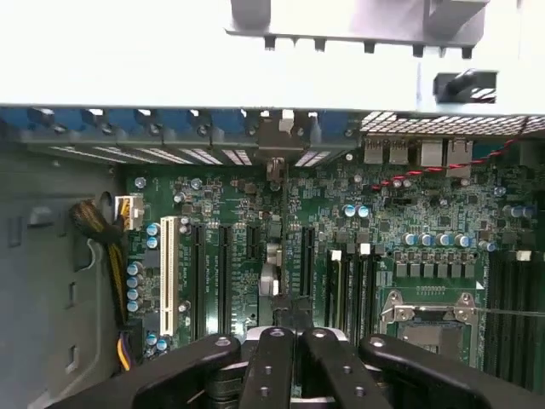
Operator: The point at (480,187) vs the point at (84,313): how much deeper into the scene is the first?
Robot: Approx. 4.3 cm.
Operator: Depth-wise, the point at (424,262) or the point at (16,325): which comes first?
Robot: The point at (16,325).
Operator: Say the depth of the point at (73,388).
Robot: Approx. 19.8 cm.
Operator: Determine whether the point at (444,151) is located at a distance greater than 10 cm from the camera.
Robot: Yes.
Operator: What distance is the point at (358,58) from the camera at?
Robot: Approx. 10.0 cm.
